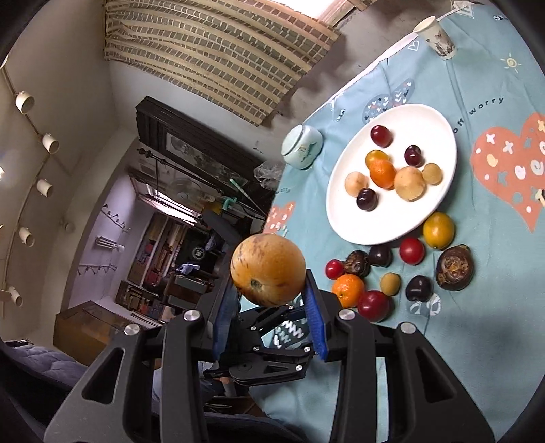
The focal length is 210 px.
Which way would a fan aimed from the red tomato at column 411, row 248 at the large tan-orange round fruit at column 267, row 263 push the air, right or left as seen by the camera? Format: JSON
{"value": "left"}
If the large tan-orange round fruit at column 267, row 263 and the orange at column 383, row 172 were slid sideways until both sat on one line of sight from the camera, which would be hidden behind the other, the orange at column 383, row 172 or the large tan-orange round fruit at column 267, row 263? Format: JSON
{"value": "the orange"}
If an editor dragged the two together until they overlapped, respecting occlusion by depth, which of the large tan-orange round fruit at column 267, row 263 or the red tomato at column 411, row 248 would stay fully visible? Format: JSON
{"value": "the large tan-orange round fruit"}
If every pixel's x were replaced by width minus x, which side would the white plate at column 419, row 125 land on, right or left? Format: JSON
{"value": "left"}
If the large tan-orange round fruit at column 267, row 263 shifted slightly right in the frame, would the horizontal distance between the large tan-orange round fruit at column 267, row 263 and the red tomato at column 411, row 248 shrink? Format: JSON
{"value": "yes"}
If this picture were rotated 90 degrees clockwise, which of the large tan-orange round fruit at column 267, row 263 or the orange at column 383, row 172 would be further left? Format: JSON
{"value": "the large tan-orange round fruit"}
